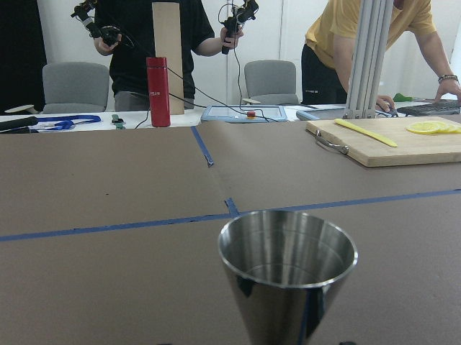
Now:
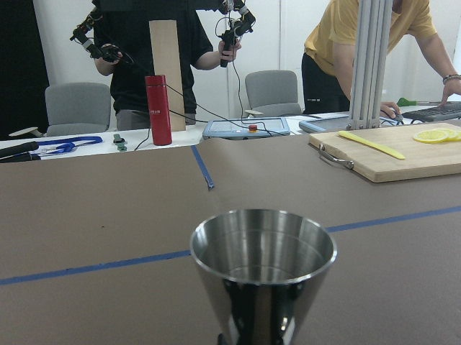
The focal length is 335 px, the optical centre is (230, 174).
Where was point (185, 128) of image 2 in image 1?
[184, 112]
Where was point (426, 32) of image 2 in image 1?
[425, 30]
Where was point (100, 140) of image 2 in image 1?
[98, 119]
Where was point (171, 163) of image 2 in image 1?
[172, 141]
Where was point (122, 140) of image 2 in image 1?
[121, 120]
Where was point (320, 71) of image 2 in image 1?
[320, 63]
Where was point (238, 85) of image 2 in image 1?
[237, 73]
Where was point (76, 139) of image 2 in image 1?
[74, 118]
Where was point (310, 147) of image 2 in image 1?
[307, 133]
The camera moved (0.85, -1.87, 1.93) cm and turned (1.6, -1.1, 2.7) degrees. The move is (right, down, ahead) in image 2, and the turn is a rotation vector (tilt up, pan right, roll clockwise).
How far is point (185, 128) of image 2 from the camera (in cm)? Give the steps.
In image 1: (184, 112)
Lens distortion: small
Without the rotation = (184, 112) rotated by (-1.6, 1.1, -2.7) degrees = (188, 124)
Shift in y = 124 - 128 = -4 px, too small to triangulate
Estimated depth: about 131.2 cm
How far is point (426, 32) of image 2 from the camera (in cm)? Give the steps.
In image 1: (425, 30)
Lens distortion: small
Without the rotation = (425, 30) rotated by (-1.6, 1.1, -2.7) degrees = (424, 30)
Shift in x = 424 - 426 = -2 px, too small to triangulate
Estimated depth: about 159.9 cm
